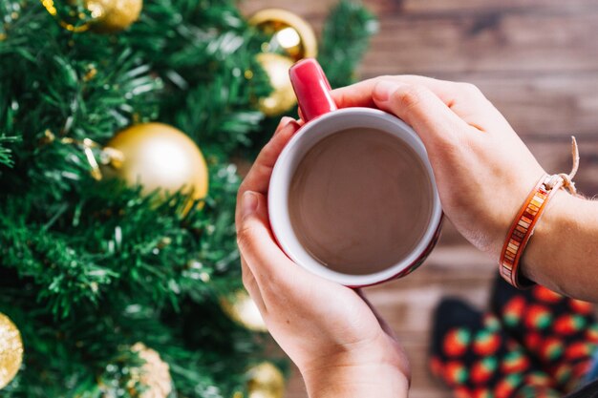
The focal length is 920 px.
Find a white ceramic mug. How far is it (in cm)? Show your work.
Position in the image: (310, 136)
Opposite edges: (301, 60), (375, 283)
Size in the image = sqrt((375 - 301)**2 + (283 - 60)**2) = 235 px
Physical size ~ 12.2 cm
Depth = focal length * physical size / size in the image = 920 * 12.2 / 235 = 47.8 cm
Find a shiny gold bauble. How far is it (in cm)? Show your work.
Position in the image: (159, 160)
Opposite edges: (109, 141), (207, 178)
Size in the image = sqrt((207 - 109)**2 + (178 - 141)**2) = 105 px
Physical size ~ 6.1 cm
Depth = focal length * physical size / size in the image = 920 * 6.1 / 105 = 53.4 cm
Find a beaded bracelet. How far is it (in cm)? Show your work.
Position in the image: (531, 219)
Opposite edges: (502, 277), (573, 137)
Size in the image = sqrt((573 - 502)**2 + (277 - 137)**2) = 157 px
Physical size ~ 8.0 cm
Depth = focal length * physical size / size in the image = 920 * 8.0 / 157 = 46.9 cm
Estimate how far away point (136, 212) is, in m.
0.51
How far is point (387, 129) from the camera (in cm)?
48.0
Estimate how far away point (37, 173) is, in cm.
49.9
